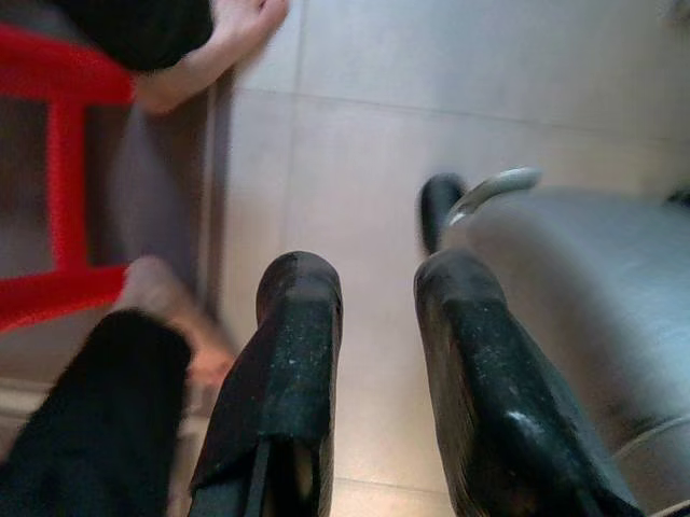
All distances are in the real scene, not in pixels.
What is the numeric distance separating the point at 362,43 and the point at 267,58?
12.9 cm

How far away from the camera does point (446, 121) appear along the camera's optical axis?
587mm

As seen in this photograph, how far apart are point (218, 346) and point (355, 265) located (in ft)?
0.762

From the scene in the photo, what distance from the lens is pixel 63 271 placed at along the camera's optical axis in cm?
58.6

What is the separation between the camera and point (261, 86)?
0.594m

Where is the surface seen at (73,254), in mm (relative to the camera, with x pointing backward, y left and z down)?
(-607, 391, -3)

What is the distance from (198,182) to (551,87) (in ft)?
1.626

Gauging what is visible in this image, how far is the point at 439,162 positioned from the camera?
59.7 centimetres

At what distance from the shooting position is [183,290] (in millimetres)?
649

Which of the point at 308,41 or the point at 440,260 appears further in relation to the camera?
the point at 308,41

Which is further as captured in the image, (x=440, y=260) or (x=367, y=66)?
(x=367, y=66)

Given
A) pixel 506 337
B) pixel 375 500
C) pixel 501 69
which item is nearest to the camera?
pixel 506 337

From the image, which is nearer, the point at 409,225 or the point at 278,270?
the point at 278,270

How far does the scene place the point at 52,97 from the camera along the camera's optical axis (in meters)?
0.500

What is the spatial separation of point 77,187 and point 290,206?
0.290 metres

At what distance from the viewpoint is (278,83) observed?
0.593m

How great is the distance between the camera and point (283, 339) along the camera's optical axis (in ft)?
0.207

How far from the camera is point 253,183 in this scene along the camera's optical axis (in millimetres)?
620

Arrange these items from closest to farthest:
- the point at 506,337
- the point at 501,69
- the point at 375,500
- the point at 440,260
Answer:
1. the point at 506,337
2. the point at 440,260
3. the point at 501,69
4. the point at 375,500

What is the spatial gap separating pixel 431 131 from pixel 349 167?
0.395 ft

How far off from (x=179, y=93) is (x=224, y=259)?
232mm

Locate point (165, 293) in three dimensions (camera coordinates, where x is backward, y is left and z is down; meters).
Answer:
(-0.562, 0.241, 0.047)

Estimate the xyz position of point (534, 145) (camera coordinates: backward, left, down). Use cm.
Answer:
(-58.6, -24.3, -14.9)
